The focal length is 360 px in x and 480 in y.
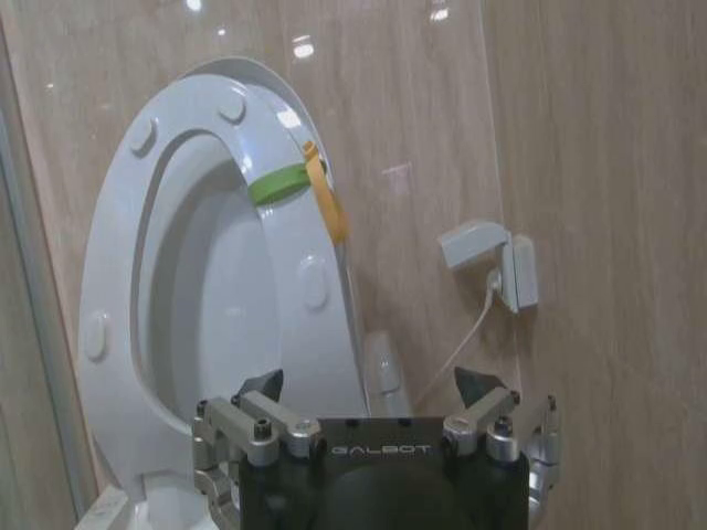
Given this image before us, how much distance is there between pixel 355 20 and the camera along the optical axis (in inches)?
27.23

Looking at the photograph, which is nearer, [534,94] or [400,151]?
[534,94]

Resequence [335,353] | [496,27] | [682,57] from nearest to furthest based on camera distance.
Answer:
[682,57], [335,353], [496,27]

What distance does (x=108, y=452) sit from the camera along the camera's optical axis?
46.7 cm

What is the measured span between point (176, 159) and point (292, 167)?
0.166 m

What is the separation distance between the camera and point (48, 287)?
0.729 m

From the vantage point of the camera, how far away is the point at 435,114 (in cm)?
68.9

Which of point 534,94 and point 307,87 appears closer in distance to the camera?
point 534,94

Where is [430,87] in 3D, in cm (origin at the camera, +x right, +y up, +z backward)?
(14.1, 26.2, -68.9)

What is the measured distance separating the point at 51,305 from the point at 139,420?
46.5 centimetres

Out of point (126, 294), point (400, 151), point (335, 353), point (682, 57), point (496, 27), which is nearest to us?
point (682, 57)

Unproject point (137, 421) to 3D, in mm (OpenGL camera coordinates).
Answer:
(-275, -143, -444)

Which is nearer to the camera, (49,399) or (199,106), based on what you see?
(199,106)

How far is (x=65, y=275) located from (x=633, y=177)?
37.17 inches

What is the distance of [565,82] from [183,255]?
0.514 m

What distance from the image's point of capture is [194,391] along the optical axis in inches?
19.98

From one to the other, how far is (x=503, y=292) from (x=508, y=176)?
0.147 m

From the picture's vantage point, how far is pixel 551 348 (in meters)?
0.533

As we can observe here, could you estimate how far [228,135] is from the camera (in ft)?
1.383

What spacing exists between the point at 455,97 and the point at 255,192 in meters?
0.456

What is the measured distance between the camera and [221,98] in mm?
438

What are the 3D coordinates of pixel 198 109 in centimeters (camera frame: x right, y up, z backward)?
(-19.6, 14.7, -43.8)

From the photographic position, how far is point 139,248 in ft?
1.498
